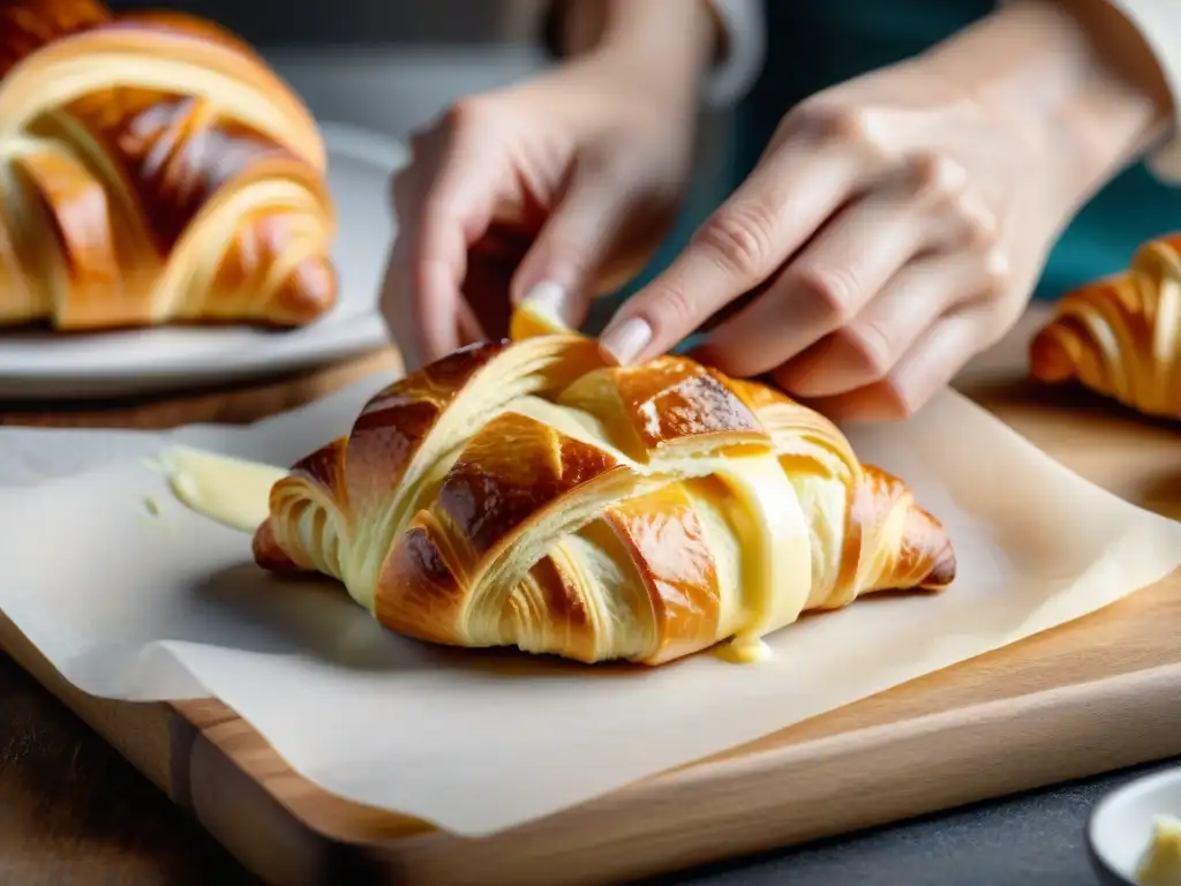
Q: Give me the direct distance from the golden baked croissant @ [594, 507] to the point at [217, 333]. [centimeters]
A: 26.0 cm
Q: The golden baked croissant @ [594, 507] is how far from the camera? [centimeters]
A: 53.3 cm
Q: Tell me if the point at [182, 45] is beyond 200 cm from the camera. Answer yes or no.
A: no
Q: what depth is the point at [133, 669] at
[centimeters]
A: 51.7 cm
